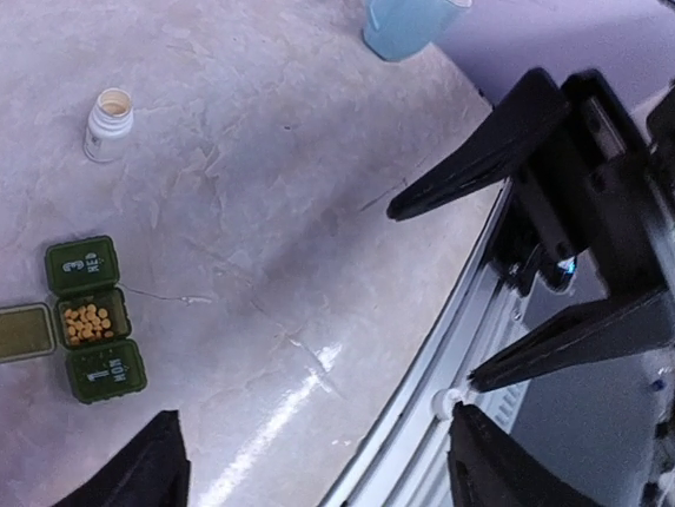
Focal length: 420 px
<question>If the pale blue mug tows the small white bottle at (111, 118) behind it, which way is the pair heading in the image, right or left?</question>
<answer>right</answer>
<question>Sweeping a ruler's edge bottom-to-top across the picture, which object does it meet first, the pale blue mug or the small white bottle at (111, 118)?</question>
<answer>the small white bottle</answer>
<question>If this photo were flipped top-to-bottom, on which side would the small white bottle at (111, 118) appear, left or right?</question>
<answer>left</answer>
<question>Scanning the photo bottom row first and moving up, which gets encountered later, the small white bottle at (111, 118) or the pale blue mug?</question>
<answer>the pale blue mug</answer>
